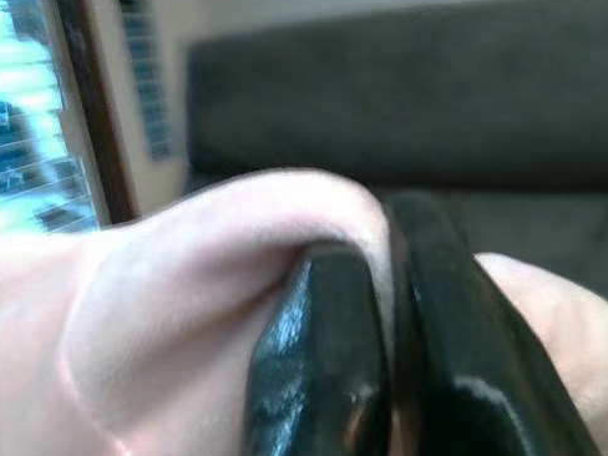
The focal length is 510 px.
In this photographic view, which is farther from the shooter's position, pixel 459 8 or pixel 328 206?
pixel 459 8

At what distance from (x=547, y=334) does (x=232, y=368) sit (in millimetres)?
54

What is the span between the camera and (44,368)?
3.61 inches

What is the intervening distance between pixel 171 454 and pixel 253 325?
26 millimetres

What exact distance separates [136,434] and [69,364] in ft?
0.056

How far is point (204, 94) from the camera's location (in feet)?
2.483

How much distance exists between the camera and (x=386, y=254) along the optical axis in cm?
7.7

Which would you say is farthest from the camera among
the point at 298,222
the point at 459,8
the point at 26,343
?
the point at 459,8

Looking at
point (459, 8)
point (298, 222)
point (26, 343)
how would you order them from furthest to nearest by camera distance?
point (459, 8)
point (26, 343)
point (298, 222)

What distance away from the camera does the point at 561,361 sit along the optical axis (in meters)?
0.086

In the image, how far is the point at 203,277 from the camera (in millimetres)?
78

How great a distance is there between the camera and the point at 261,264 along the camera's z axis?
78 millimetres

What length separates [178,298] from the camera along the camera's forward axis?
0.078 m

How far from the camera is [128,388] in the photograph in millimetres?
81

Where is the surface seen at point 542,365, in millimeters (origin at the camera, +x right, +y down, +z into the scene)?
(29, 17, 62)

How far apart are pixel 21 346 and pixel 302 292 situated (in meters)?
0.068

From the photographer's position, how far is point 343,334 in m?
0.060

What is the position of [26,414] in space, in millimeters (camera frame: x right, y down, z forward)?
(-51, 34, 90)

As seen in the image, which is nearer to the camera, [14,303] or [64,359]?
[64,359]

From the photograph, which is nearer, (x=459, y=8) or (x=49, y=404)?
(x=49, y=404)

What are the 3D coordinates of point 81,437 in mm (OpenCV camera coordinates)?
(-38, 36, 84)

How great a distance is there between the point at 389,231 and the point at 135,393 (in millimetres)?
50

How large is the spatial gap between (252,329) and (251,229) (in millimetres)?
17
